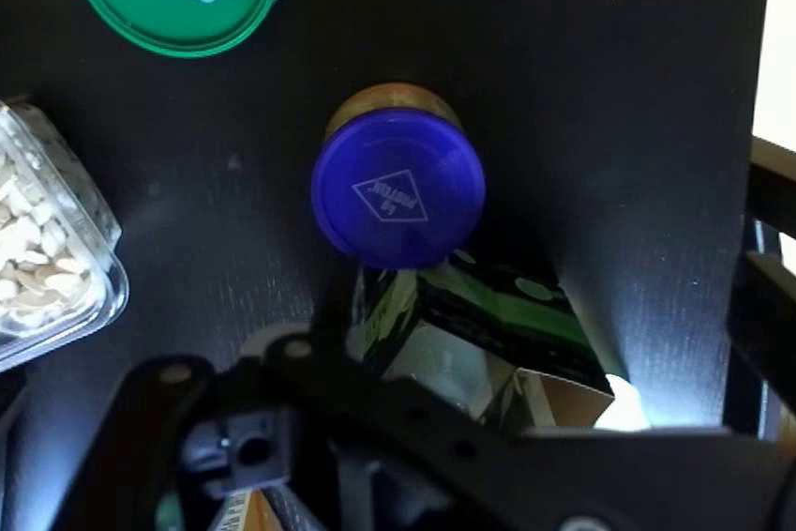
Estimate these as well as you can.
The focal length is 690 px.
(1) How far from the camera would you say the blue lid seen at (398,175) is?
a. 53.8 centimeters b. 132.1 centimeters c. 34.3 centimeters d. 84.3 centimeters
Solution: c. 34.3 centimeters
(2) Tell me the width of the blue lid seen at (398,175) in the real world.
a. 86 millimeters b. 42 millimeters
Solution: a. 86 millimeters
